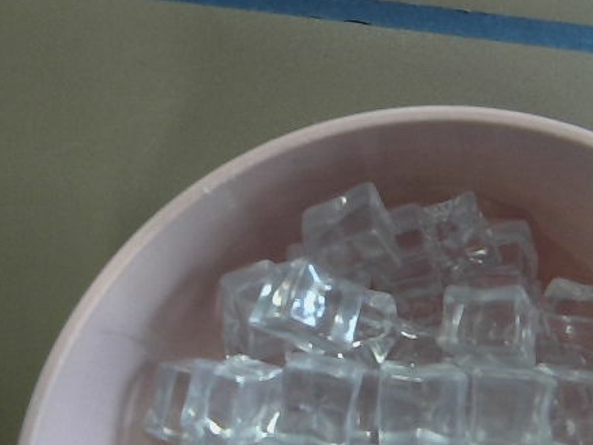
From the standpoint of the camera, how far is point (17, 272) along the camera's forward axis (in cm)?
24.5

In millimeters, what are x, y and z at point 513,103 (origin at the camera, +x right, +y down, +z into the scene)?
(83, -46, 243)

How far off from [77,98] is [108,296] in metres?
0.126

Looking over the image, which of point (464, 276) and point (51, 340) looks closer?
point (464, 276)

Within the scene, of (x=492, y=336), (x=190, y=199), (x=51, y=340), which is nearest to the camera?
(x=190, y=199)

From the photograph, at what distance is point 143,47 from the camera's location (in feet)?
0.813

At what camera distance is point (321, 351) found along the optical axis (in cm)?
18.2

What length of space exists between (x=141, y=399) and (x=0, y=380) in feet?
0.275

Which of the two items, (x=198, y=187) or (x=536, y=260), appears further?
(x=536, y=260)

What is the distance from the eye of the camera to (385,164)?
17.3 centimetres

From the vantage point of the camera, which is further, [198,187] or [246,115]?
[246,115]

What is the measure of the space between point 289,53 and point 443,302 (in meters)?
0.115

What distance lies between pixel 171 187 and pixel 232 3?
0.075 m

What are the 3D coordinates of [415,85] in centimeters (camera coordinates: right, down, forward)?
(4.6, -5.3, 24.4)

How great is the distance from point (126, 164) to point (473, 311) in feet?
0.463

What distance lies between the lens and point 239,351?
0.652 ft

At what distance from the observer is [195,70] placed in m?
0.247

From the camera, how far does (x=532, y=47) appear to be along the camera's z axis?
24.4 centimetres

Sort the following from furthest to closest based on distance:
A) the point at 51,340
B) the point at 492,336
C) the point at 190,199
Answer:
the point at 51,340 → the point at 492,336 → the point at 190,199

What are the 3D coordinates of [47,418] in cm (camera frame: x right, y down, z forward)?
(-5.8, 4.6, 14.7)

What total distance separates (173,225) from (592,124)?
175 millimetres

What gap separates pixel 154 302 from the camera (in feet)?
0.574

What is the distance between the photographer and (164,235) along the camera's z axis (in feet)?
0.486
